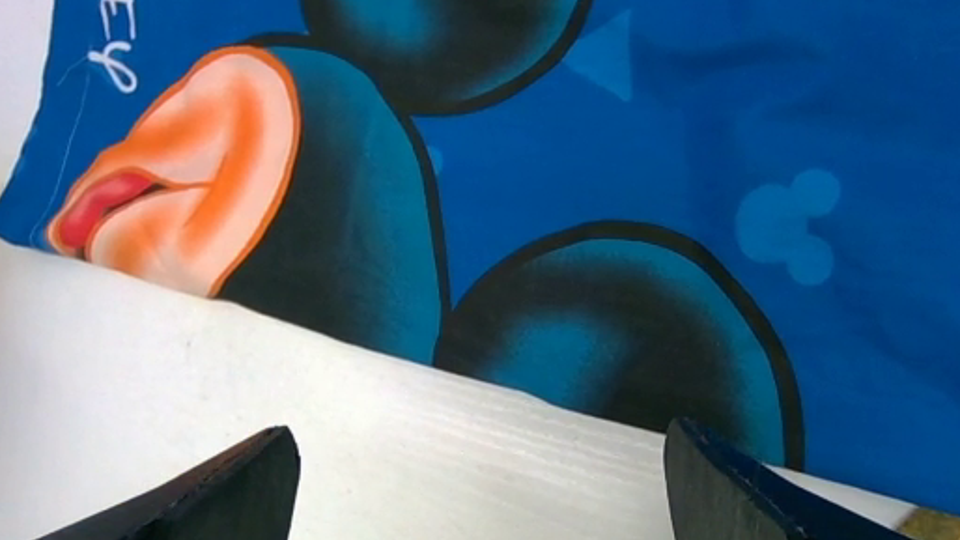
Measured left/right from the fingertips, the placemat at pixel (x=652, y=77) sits 58 mm right.
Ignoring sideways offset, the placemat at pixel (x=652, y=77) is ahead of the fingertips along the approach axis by 159 mm.
